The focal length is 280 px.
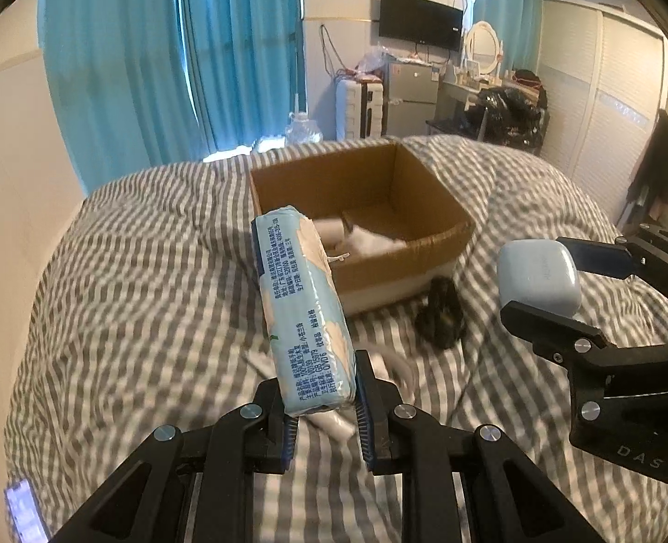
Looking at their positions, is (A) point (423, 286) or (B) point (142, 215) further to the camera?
(B) point (142, 215)

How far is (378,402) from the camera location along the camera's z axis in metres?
0.076

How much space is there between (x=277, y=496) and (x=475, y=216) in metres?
0.441

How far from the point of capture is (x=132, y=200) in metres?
0.469

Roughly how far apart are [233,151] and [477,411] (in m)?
2.452

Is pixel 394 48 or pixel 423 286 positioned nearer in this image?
pixel 423 286

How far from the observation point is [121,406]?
0.159 m

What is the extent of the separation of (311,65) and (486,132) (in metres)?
1.407

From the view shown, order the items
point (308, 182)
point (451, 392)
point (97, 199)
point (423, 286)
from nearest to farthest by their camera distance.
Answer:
point (451, 392), point (423, 286), point (308, 182), point (97, 199)

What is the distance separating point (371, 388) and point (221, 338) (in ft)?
0.663

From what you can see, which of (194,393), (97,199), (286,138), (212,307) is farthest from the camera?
(286,138)

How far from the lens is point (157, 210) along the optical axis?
0.430 meters

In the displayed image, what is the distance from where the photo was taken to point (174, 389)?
187mm

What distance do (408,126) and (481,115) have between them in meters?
0.665

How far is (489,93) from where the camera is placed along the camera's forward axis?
1.169 m

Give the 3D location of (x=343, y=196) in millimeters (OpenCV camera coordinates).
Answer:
(15, -114, 422)

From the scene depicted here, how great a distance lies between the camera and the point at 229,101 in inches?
75.24

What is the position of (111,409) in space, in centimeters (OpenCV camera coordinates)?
(-17.9, 10.9, 15.6)

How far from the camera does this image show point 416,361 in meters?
0.281

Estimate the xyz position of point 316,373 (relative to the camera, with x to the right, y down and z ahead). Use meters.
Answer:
(-0.005, 0.028, 0.074)

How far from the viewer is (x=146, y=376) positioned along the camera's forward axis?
0.616 feet

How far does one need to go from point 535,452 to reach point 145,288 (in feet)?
1.347

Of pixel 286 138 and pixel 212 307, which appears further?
pixel 286 138
